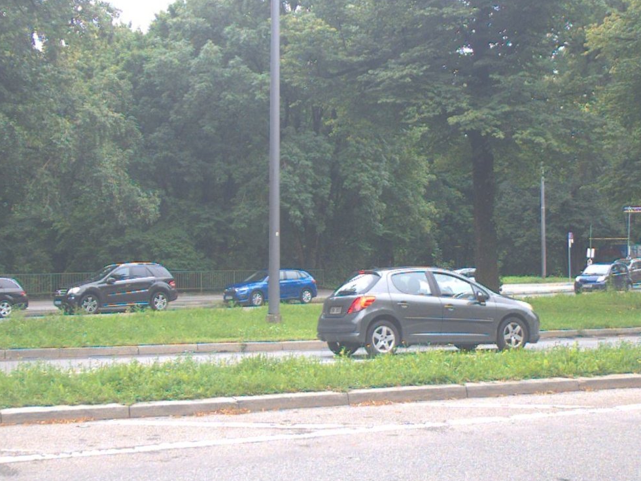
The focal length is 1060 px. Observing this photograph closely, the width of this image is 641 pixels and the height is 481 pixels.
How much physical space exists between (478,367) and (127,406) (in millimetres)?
4115

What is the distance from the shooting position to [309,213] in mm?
50146

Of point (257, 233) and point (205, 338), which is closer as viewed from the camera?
point (205, 338)

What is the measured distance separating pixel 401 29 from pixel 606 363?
62.5 feet

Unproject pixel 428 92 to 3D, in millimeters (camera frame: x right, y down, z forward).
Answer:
(2760, -3597, 27009)

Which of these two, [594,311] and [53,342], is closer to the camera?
[53,342]

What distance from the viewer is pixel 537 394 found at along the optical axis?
11.7m

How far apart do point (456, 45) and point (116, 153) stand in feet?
81.9

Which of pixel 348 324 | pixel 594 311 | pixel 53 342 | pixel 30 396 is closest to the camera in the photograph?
pixel 30 396

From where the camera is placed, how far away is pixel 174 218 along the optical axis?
55924 mm

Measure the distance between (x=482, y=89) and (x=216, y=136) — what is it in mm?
27427

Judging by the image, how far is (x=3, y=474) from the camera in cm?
746

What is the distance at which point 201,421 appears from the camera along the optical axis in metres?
9.75

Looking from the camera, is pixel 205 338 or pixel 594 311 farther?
pixel 594 311

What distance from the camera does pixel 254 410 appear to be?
411 inches

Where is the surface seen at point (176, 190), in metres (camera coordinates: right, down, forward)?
(-7.83, -2.59, 57.56)

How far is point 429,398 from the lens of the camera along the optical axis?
37.0 ft

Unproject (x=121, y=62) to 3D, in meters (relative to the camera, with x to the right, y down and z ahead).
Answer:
(-10.57, -9.00, 56.51)

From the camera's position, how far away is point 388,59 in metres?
29.0

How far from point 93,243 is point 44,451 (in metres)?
50.1

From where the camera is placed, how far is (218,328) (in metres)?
21.0

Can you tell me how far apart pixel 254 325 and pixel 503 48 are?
36.7 feet

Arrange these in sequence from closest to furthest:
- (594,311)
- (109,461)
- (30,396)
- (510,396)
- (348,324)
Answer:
1. (109,461)
2. (30,396)
3. (510,396)
4. (348,324)
5. (594,311)
